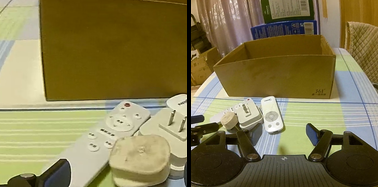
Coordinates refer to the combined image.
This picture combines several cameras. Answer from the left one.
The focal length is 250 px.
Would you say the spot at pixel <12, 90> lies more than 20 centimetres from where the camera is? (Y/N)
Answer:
Y
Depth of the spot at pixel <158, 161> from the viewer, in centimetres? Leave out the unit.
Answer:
18.8
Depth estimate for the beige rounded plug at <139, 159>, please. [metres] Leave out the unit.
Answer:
0.193
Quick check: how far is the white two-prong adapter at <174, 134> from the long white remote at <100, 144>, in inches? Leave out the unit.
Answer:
2.8
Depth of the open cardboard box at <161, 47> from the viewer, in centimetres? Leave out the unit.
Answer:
26.1
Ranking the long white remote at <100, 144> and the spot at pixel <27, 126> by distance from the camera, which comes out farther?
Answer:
spot at pixel <27, 126>
